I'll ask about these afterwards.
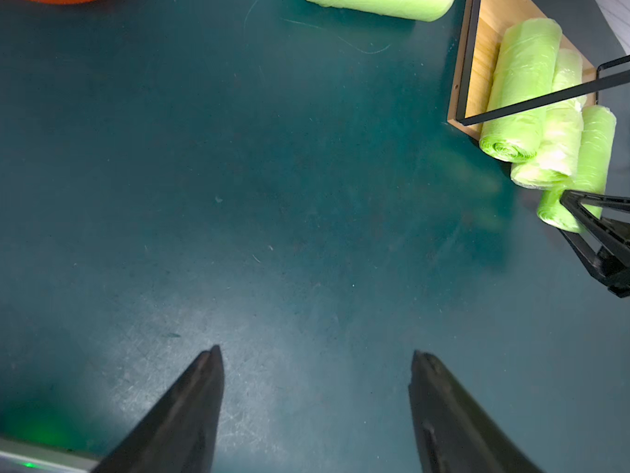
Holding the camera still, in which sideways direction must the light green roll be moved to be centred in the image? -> Left
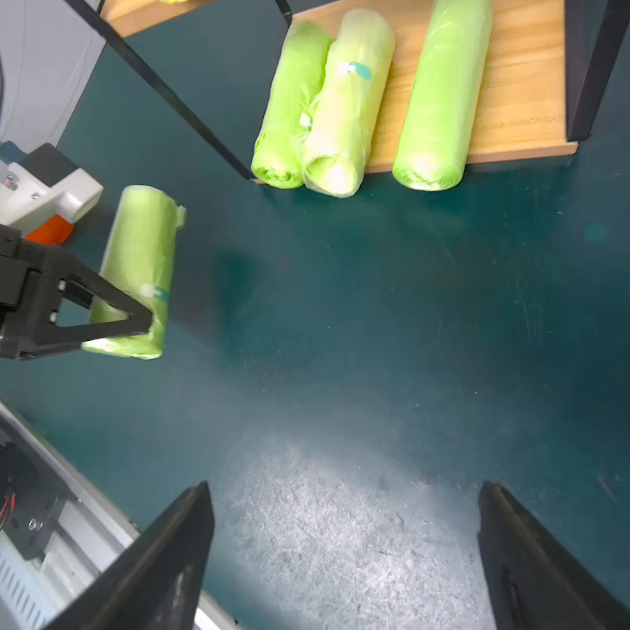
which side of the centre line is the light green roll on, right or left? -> Left
